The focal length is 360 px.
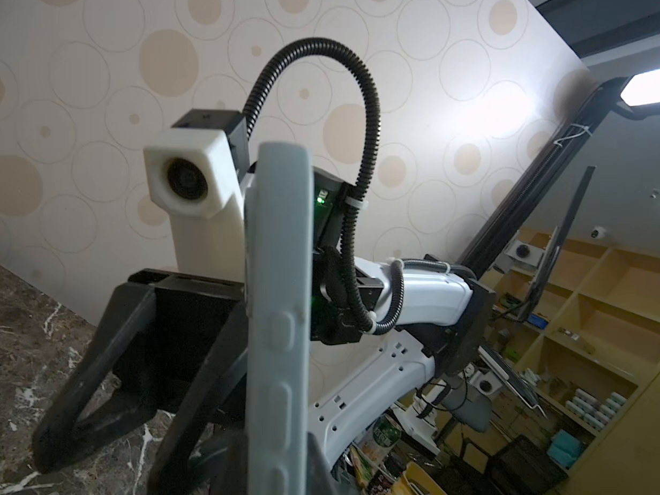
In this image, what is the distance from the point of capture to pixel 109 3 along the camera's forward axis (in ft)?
1.840

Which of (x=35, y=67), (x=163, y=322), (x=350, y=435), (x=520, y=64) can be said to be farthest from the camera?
(x=520, y=64)

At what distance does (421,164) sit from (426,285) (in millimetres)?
407

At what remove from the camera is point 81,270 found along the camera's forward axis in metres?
0.619

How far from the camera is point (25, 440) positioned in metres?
0.336

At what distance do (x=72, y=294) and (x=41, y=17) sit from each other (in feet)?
1.505

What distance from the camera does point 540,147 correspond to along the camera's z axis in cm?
82.4

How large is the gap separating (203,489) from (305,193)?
0.538 m

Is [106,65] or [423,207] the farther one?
[423,207]

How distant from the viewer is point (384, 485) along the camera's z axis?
2.552ft

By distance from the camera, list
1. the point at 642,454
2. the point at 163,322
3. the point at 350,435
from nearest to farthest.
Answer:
the point at 163,322 → the point at 350,435 → the point at 642,454

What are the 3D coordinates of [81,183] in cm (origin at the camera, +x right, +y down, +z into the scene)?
(-45.8, -11.0, 59.5)

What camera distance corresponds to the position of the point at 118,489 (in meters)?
0.375

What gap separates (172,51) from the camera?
60.1 cm

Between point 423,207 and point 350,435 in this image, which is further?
point 423,207

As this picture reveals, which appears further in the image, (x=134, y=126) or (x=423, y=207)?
(x=423, y=207)

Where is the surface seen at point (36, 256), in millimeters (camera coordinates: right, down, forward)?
(-550, 16, 593)

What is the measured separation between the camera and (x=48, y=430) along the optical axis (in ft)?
0.359

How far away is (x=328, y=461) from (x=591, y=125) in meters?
0.780

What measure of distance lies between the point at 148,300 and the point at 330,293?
0.498ft

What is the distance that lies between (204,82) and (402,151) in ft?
1.311

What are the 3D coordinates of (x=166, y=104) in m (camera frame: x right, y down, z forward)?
(-0.299, -0.243, 0.612)

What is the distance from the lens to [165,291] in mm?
171
